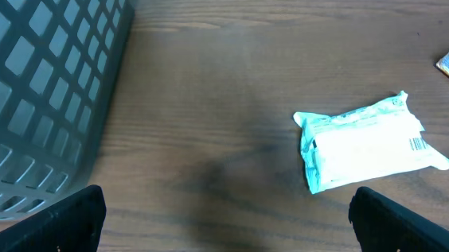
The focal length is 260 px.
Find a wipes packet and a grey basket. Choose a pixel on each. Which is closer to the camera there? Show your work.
Wipes packet: at (364, 144), depth ≈ 23.8 cm
Grey basket: at (51, 13), depth ≈ 19.9 cm
Depths: 19.9 < 23.8
Answer: grey basket
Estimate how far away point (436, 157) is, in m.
0.234
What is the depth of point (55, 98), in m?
0.207
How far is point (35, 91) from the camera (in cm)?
18.5
